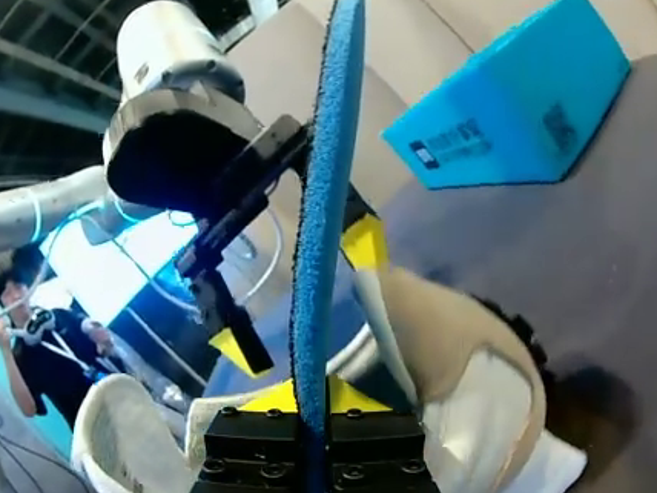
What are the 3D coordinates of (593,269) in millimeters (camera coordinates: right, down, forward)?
(172, 13, 158)

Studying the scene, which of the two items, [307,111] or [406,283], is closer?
[406,283]

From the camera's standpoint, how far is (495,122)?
0.29 metres

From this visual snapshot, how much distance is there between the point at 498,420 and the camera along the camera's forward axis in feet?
0.24

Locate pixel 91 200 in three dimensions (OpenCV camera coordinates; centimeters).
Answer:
(-46.9, -9.7, 51.3)

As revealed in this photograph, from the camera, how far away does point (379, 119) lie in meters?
1.68

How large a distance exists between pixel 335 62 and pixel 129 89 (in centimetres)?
22.1

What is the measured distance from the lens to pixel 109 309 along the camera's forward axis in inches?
57.68

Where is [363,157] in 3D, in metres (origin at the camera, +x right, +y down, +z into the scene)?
(0.193, -0.495, 1.748)

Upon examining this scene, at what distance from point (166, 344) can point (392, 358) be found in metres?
1.99

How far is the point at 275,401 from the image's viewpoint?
0.09m

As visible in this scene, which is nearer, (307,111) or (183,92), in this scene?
(183,92)

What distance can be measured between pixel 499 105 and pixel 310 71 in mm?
1631

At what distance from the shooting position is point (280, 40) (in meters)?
1.59

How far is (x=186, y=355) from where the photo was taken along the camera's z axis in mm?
1801

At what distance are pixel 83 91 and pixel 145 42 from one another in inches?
212.96

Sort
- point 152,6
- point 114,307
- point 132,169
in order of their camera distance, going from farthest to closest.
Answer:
1. point 114,307
2. point 152,6
3. point 132,169

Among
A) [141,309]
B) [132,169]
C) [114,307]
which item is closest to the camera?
[132,169]

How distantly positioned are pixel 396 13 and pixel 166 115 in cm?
209.8

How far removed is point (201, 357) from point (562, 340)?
210.7 centimetres

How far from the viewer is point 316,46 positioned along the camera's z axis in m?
1.58

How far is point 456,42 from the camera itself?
1.71 m
